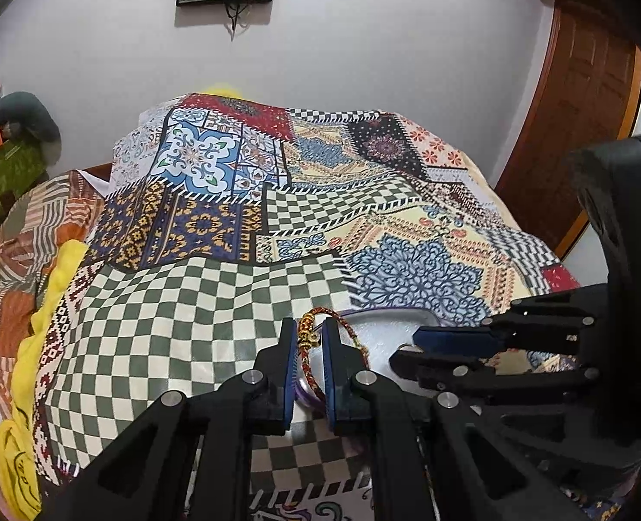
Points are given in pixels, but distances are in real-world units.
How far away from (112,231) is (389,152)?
0.555m

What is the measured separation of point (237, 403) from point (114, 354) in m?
0.134

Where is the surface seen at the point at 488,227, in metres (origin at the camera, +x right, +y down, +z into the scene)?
(0.254, -0.049, 0.340)

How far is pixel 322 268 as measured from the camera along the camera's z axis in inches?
8.90

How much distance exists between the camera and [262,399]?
0.071 metres

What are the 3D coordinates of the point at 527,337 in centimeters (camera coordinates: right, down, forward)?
(11.2, 4.2, 10.6)

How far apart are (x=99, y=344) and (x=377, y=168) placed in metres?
0.447

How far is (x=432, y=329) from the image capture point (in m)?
0.146

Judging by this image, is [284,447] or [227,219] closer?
[284,447]

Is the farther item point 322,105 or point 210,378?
point 322,105

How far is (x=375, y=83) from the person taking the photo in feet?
3.665

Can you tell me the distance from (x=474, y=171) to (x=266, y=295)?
24.20 inches

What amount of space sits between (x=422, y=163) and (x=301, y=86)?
0.857 m

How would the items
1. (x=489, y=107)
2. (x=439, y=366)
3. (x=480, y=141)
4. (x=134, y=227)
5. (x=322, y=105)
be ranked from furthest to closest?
1. (x=480, y=141)
2. (x=489, y=107)
3. (x=322, y=105)
4. (x=134, y=227)
5. (x=439, y=366)

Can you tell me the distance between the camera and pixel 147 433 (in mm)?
48

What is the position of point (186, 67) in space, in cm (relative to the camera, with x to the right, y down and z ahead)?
(-57.7, -84.3, 81.5)

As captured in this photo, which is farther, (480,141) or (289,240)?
(480,141)

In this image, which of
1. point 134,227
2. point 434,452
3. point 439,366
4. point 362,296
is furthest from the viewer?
point 134,227

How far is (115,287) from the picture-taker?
18.5 cm

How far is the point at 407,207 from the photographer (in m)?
0.297

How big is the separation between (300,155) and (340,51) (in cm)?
93.6

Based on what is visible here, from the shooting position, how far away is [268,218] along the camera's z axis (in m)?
0.319

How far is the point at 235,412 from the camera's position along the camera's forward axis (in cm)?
6.1
